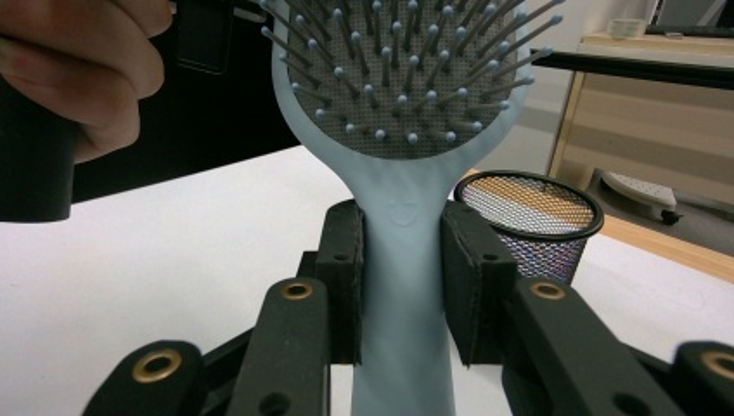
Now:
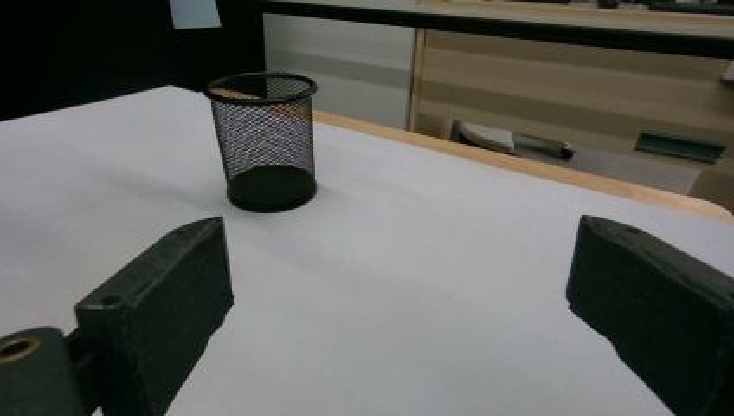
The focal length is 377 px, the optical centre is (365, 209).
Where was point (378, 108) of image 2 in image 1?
[515, 150]
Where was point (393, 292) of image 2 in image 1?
out of view
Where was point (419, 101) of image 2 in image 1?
[566, 147]
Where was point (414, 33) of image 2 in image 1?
[572, 75]
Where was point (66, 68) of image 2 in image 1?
[237, 103]
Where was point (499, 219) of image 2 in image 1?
out of view
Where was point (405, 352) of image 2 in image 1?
out of view
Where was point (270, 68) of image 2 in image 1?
hidden
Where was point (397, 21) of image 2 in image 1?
[563, 64]
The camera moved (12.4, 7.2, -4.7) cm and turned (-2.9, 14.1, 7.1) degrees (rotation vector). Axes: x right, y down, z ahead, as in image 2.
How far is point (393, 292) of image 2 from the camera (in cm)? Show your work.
In image 1: out of view, so can't triangulate
Depth ~ 25.0 cm
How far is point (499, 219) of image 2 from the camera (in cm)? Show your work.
In image 1: out of view, so can't triangulate
Depth ~ 33.2 cm
